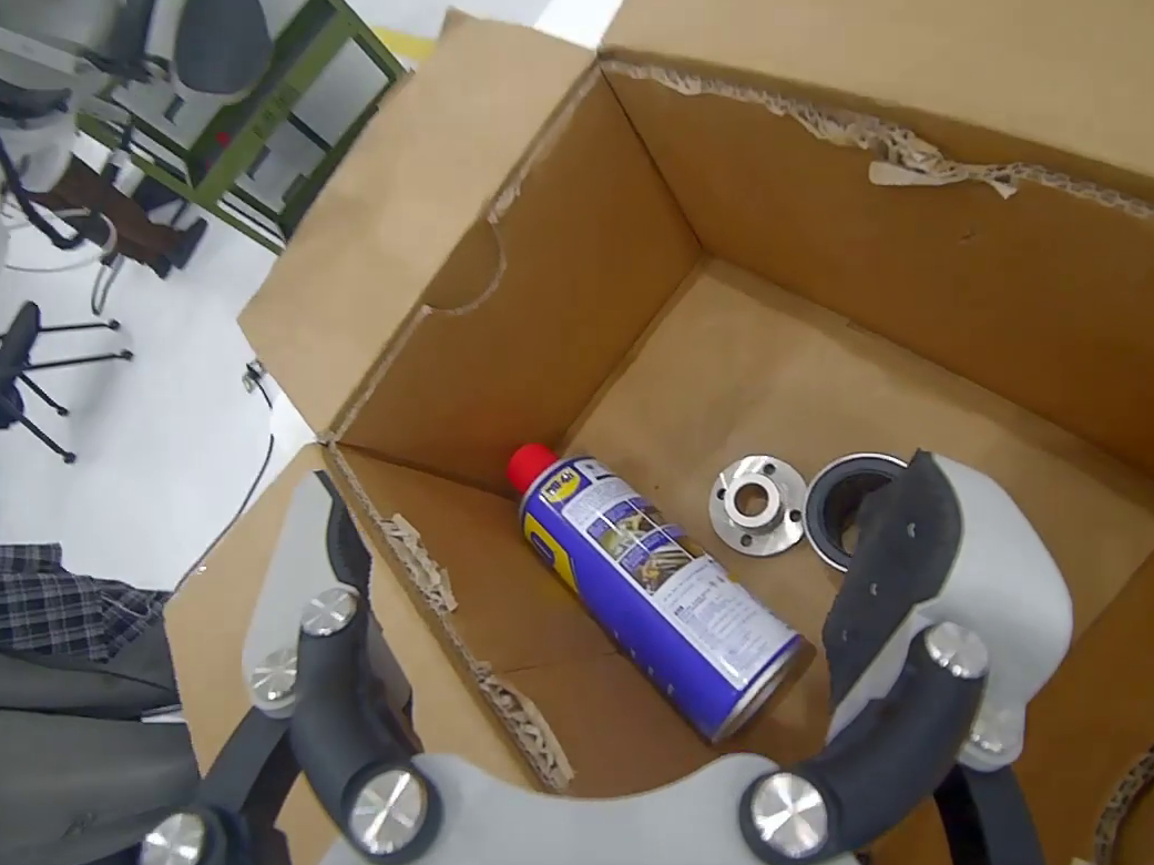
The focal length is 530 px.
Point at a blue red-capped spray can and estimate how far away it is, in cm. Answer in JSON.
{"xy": [654, 593], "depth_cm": 25.0}
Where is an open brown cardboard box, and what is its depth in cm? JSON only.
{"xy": [920, 250], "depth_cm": 20.0}
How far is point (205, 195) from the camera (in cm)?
134.6
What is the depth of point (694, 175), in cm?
27.4
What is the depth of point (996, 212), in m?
0.16
